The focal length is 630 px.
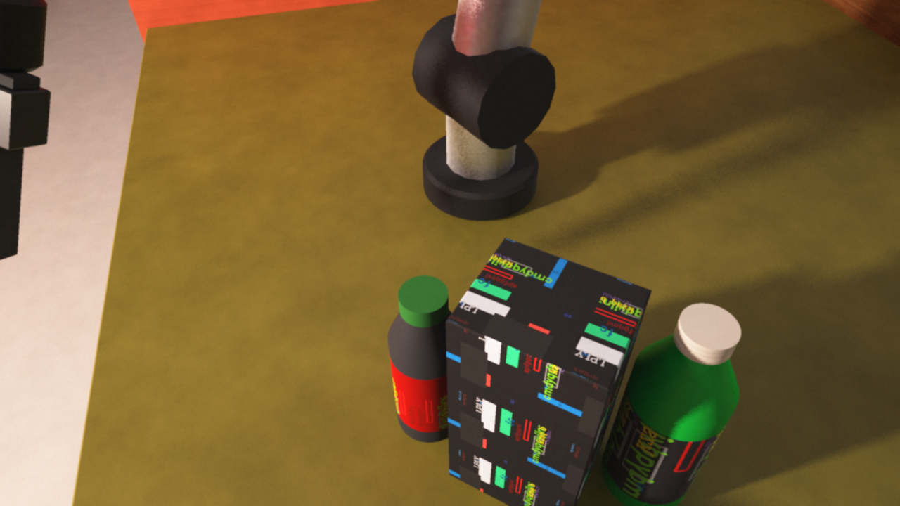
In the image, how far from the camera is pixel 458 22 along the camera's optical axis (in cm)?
53.0

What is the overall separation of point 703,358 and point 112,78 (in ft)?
8.34

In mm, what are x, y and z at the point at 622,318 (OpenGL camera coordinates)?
(86, -33, -314)

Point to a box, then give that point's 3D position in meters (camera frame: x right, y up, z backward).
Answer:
(536,373), at (0.042, -0.059, -0.305)

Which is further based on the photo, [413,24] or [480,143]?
[413,24]

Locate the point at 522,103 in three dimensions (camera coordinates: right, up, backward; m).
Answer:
(0.063, 0.130, -0.546)

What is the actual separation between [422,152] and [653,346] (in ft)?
1.35

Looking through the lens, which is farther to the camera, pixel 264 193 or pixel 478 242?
pixel 264 193

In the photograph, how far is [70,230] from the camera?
5.724ft

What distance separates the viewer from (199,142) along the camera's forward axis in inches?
28.26

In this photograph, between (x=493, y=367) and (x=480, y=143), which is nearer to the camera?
(x=493, y=367)

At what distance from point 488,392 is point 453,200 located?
11.59 inches

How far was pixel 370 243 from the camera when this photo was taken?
1.961ft

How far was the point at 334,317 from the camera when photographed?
21.03 inches

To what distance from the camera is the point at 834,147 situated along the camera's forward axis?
0.70m

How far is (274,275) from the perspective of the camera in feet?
1.87

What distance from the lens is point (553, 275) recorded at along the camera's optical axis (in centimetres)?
33.5

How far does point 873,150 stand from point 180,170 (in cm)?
76.2
